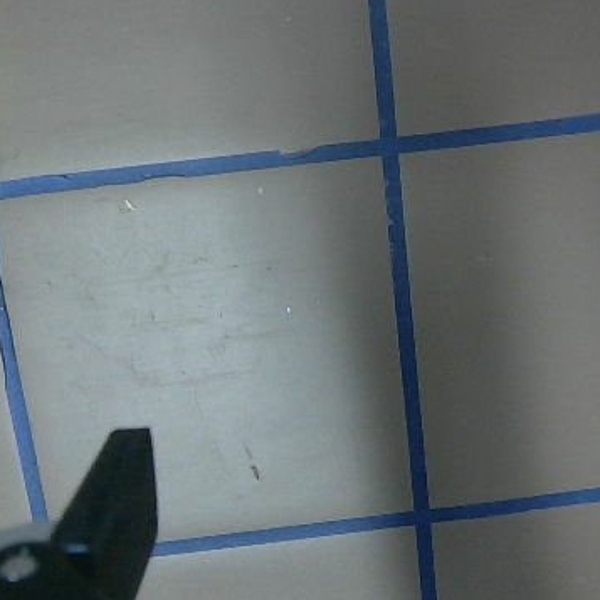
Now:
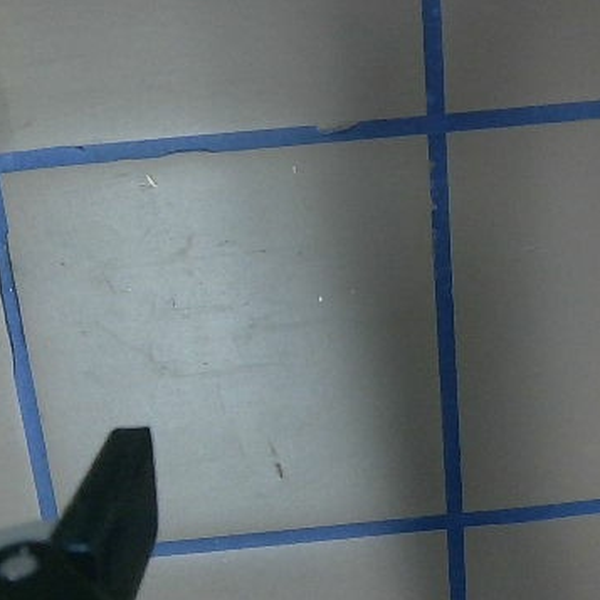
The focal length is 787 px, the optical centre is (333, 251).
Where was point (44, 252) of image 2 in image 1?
[32, 273]
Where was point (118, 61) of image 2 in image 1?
[97, 96]
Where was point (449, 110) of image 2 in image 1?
[400, 133]
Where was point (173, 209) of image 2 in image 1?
[150, 230]
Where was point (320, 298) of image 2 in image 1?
[288, 309]
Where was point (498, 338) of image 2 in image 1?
[455, 343]
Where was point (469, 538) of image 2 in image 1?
[437, 533]
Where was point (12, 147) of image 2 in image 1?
[2, 176]
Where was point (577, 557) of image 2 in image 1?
[539, 550]
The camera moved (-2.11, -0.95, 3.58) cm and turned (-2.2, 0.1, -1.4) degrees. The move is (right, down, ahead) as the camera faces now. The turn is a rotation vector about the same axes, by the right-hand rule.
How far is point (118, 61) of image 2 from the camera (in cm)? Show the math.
Same point in image 1: (97, 96)
Lens distortion: small
Without the rotation = (97, 96) rotated by (2.2, -0.1, 1.4) degrees = (98, 58)
Shift in x = 98 - 118 = -20 px
Pixels from centre = 98 - 333 = -235 px
Depth = (focal length * move right - pixels from centre * move ahead) / shift = (787 * (-2.11) - (-235) * 3.58) / (-20) = (-1660.57 - (-841.3)) / (-20) = -819.27 / (-20) = 41.0 cm
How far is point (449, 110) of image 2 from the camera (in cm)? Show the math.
Same point in image 1: (400, 133)
Lens distortion: small
Without the rotation = (400, 133) rotated by (2.2, -0.1, 1.4) degrees = (402, 104)
Shift in x = 402 - 449 = -47 px
Pixels from centre = 402 - 333 = 69 px
Depth = (focal length * move right - pixels from centre * move ahead) / shift = (787 * (-2.11) - 69 * 3.58) / (-47) = (-1660.57 - 247.02) / (-47) = -1907.59 / (-47) = 40.6 cm
